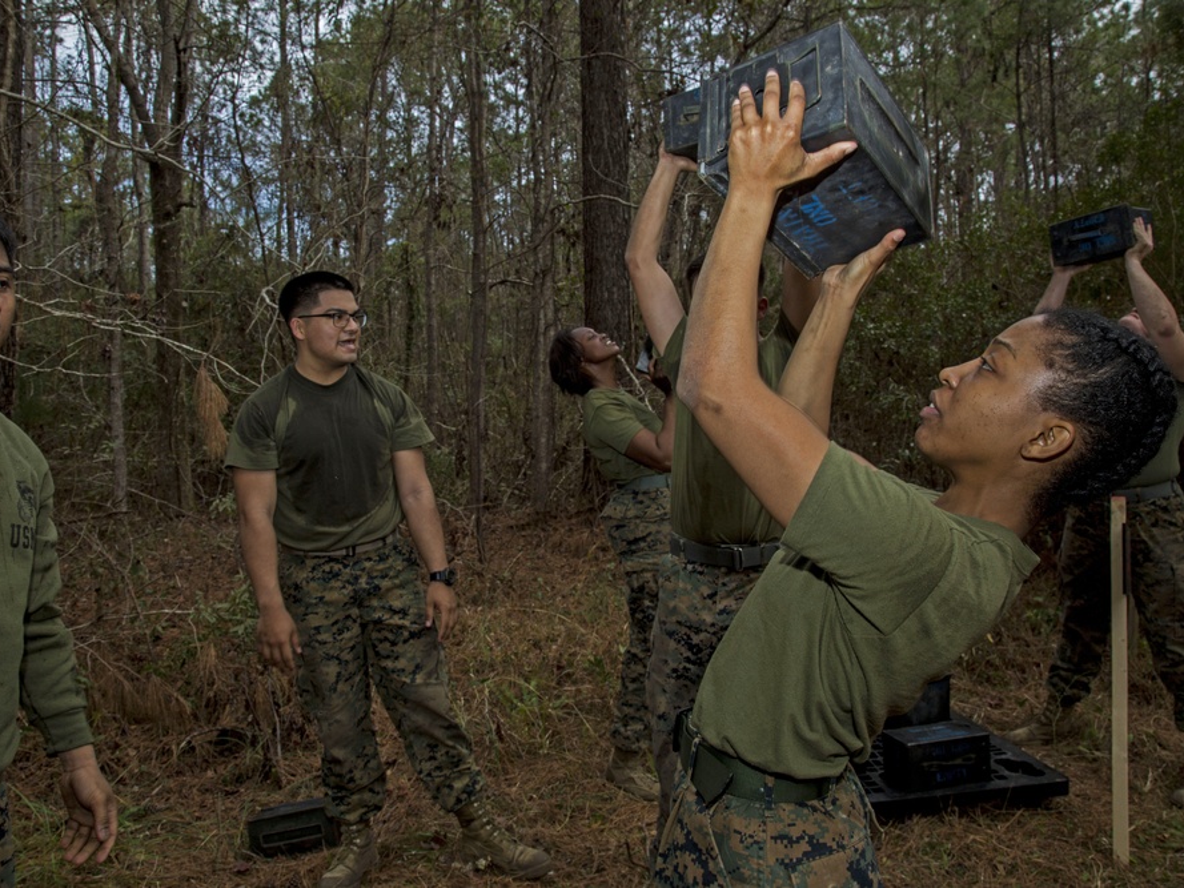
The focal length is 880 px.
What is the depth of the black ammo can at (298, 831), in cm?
359.2
